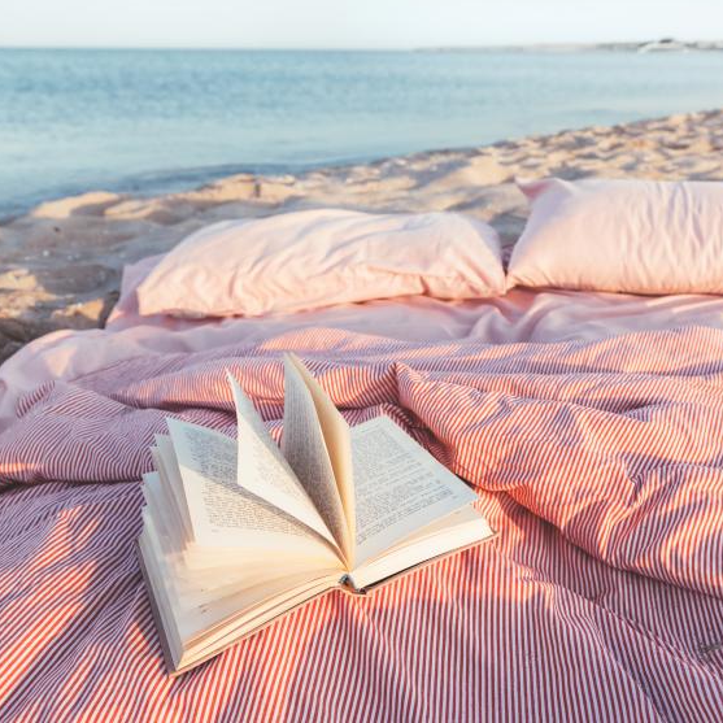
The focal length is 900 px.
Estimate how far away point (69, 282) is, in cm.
183.7
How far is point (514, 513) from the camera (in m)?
0.823
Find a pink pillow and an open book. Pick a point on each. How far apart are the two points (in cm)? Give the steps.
Pink pillow: pixel (682, 239), depth ~ 148.5 cm
Open book: pixel (287, 517), depth ~ 65.4 cm
Gap in the image plane ~ 54.5 cm
Depth gap = 148.5 - 65.4 = 83.1 cm
Distance = sqrt(gap in the image plane**2 + depth gap**2) = sqrt(54.5**2 + 83.1**2) = 99.4 cm
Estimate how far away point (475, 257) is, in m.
1.502
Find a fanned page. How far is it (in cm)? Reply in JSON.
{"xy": [317, 452], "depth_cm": 65.9}
